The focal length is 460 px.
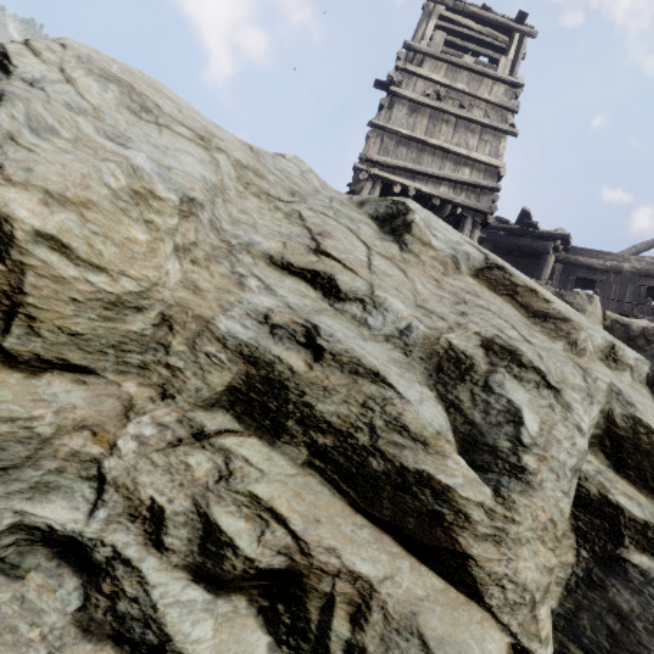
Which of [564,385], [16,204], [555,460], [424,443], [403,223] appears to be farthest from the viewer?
[403,223]

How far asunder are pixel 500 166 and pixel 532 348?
10.2 metres

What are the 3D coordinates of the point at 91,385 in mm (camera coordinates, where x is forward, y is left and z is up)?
(2368, 1221, -305)

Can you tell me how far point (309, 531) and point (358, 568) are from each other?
33 centimetres

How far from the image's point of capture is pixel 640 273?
684 inches

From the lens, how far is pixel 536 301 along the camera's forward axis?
4155 millimetres

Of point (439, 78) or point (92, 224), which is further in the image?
point (439, 78)

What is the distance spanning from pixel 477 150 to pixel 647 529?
430 inches

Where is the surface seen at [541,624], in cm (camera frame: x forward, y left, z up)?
(300, -140, -195)

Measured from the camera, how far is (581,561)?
3563mm

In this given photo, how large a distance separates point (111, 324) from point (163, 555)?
3.91ft

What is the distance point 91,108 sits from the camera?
2700 millimetres

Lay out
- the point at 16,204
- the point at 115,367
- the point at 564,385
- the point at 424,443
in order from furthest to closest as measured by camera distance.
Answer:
the point at 564,385, the point at 424,443, the point at 115,367, the point at 16,204

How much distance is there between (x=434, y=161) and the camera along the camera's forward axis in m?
12.2

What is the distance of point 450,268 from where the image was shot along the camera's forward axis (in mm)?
4375

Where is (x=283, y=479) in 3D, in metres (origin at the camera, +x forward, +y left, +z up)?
(2.57, 0.24, -0.86)

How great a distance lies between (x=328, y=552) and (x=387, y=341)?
4.76ft

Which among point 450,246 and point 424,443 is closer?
point 424,443

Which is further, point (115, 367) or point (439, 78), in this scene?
point (439, 78)

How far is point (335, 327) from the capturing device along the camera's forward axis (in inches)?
115

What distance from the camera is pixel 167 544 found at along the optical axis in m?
2.30

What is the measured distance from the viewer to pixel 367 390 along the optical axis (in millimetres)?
2723

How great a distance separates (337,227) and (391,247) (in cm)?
57
